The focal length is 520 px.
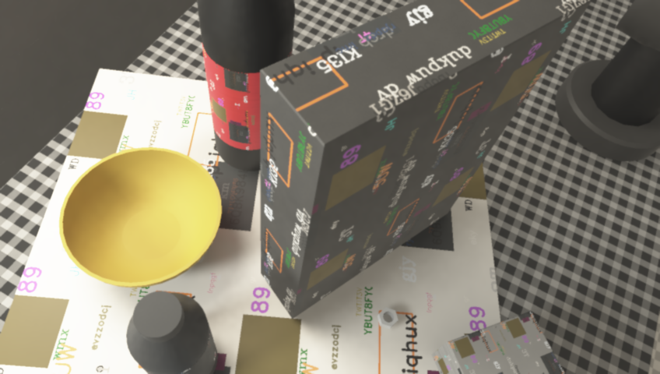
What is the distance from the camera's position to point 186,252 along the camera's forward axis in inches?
19.10

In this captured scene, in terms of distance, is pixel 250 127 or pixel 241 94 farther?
pixel 250 127

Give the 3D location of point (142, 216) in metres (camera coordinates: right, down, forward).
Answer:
(-0.183, 0.028, 0.503)

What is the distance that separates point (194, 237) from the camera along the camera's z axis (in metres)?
0.494

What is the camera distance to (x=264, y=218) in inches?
15.08

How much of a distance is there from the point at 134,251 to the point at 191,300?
5.54 inches

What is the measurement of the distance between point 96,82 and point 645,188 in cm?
63.8

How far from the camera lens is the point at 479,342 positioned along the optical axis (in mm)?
433

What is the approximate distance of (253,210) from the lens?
0.525 m

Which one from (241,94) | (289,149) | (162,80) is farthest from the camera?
(162,80)

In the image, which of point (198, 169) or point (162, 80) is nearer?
point (198, 169)

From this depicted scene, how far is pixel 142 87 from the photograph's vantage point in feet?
1.923

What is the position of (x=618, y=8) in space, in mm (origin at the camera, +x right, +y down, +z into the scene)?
(422, -260, 758)

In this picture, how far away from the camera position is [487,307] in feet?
1.645

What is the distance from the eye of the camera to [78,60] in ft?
2.535

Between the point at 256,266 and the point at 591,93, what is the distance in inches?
17.32

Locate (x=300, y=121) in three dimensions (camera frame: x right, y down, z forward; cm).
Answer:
(-1.4, -3.1, 24.3)

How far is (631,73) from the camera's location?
552 mm

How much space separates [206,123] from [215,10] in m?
0.207

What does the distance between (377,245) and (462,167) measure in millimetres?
99

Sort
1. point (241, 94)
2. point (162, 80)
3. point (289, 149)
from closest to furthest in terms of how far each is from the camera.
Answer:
point (289, 149) → point (241, 94) → point (162, 80)

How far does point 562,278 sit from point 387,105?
37.2 cm

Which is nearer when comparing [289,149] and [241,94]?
[289,149]
